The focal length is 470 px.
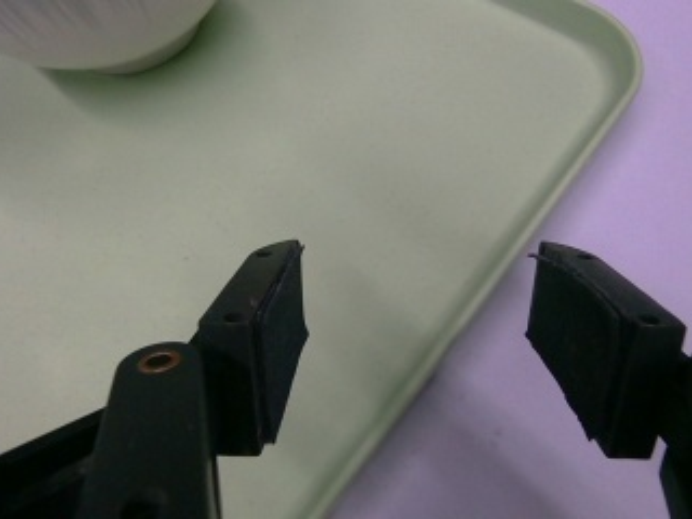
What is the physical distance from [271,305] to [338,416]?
0.070 metres

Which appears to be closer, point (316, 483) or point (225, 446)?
point (225, 446)

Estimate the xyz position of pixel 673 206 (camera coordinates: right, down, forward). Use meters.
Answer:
(0.111, -0.018, 0.151)

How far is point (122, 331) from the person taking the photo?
154mm

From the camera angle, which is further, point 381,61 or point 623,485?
point 381,61

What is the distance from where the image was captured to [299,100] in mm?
183

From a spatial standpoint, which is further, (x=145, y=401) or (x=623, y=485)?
(x=623, y=485)

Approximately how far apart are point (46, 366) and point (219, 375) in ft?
0.354

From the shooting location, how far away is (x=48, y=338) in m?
0.156

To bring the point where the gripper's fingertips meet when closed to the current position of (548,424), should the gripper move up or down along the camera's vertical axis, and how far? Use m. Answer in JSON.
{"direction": "down", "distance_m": 0.041}

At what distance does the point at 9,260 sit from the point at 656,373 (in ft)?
0.626

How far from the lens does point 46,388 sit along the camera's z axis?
149mm

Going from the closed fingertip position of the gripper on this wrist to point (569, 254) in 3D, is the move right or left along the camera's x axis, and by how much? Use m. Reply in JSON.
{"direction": "right", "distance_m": 0.027}

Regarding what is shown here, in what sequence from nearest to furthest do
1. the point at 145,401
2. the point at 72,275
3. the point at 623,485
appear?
the point at 145,401 → the point at 623,485 → the point at 72,275

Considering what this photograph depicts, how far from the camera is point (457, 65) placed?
182 mm

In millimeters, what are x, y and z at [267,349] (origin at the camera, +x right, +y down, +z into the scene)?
(-13, 14, 77)

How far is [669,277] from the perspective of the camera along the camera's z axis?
0.468ft

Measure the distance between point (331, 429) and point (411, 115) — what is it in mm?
114

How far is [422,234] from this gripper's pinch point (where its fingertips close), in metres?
0.048

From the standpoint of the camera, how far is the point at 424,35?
19.0 cm

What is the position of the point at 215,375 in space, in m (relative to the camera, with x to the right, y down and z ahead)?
(-0.020, 0.018, 0.074)

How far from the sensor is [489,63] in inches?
7.13

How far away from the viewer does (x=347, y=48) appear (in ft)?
0.627

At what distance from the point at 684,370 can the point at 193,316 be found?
0.132m

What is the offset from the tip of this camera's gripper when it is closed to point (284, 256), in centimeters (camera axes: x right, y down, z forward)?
(-2.9, -0.7, -1.7)

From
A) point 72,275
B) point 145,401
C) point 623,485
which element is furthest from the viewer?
point 72,275

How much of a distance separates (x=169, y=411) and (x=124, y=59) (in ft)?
0.520
